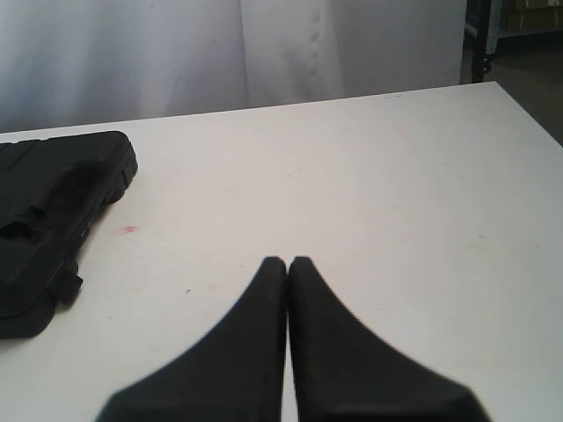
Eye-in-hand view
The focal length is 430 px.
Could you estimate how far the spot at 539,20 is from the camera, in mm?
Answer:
~3065 mm.
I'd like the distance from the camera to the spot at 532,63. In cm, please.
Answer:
~291.9 cm.
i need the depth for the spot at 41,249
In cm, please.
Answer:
~36.3 cm.
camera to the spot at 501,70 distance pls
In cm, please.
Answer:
~288.7 cm.
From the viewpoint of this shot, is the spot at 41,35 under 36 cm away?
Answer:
No.
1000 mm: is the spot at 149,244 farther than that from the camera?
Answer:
No.
